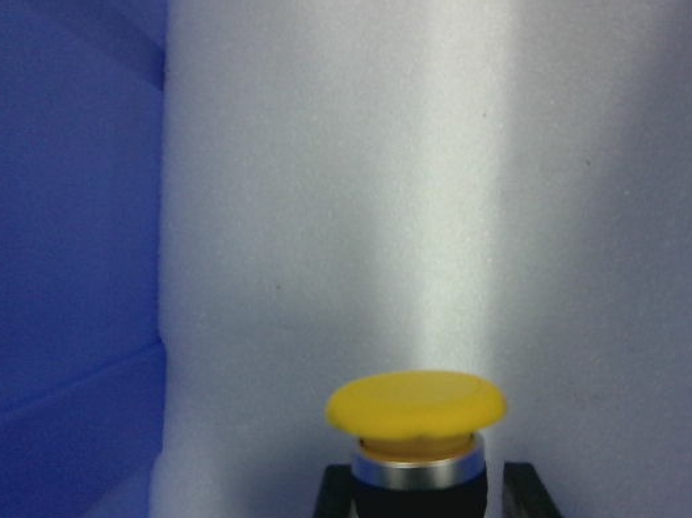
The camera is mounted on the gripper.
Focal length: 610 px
The yellow round-topped button closer than 0.72 inches to the fingertips? No
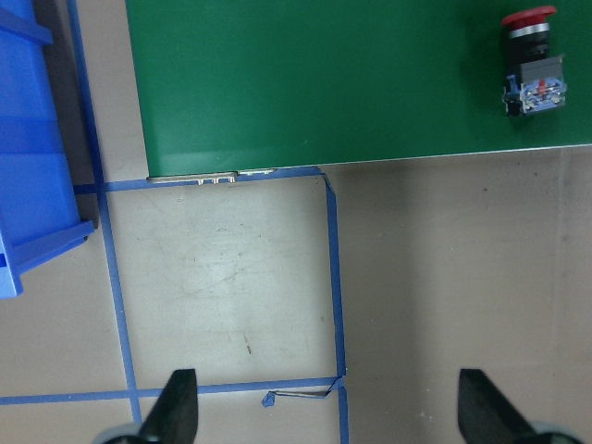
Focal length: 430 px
The red round-topped button closer than 5 inches to the fingertips? No
